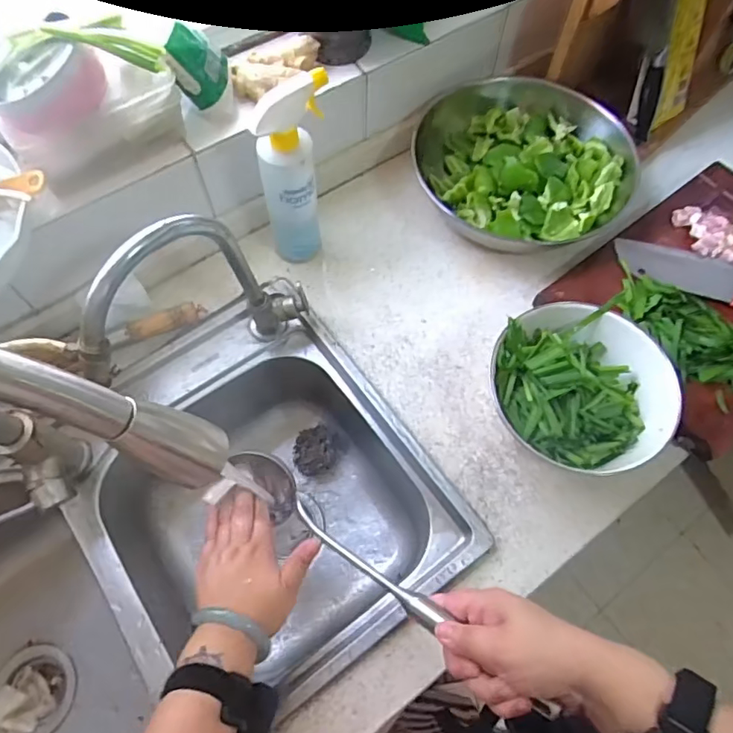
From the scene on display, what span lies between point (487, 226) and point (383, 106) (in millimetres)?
229

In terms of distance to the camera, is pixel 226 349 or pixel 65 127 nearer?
pixel 65 127

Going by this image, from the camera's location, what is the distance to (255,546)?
1.725 ft

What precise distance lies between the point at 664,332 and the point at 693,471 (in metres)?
1.03

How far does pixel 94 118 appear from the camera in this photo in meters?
0.56

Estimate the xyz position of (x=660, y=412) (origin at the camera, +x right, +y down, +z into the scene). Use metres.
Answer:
(0.323, 0.050, 0.586)

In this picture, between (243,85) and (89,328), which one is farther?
(243,85)

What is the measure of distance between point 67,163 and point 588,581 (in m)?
1.41

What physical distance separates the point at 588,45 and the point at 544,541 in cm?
76.3

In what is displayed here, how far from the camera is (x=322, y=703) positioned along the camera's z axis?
527 millimetres

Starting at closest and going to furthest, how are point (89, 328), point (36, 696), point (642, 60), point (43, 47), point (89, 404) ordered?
point (89, 404) < point (89, 328) < point (43, 47) < point (36, 696) < point (642, 60)

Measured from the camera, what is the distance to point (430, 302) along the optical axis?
71.8 cm

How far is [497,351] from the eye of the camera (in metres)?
0.61

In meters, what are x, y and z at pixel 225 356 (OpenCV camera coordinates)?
(-0.182, -0.013, 0.687)

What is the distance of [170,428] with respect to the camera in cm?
36.5

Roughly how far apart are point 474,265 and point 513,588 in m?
0.42

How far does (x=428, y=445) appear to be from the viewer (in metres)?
0.64

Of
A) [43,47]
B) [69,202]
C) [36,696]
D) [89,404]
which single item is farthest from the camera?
[36,696]

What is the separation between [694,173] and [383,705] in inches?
33.57

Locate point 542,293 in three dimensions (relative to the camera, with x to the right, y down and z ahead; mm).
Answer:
(238, -98, 720)

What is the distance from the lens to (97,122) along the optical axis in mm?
565

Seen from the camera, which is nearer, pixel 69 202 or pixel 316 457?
pixel 69 202

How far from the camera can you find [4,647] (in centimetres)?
73.4
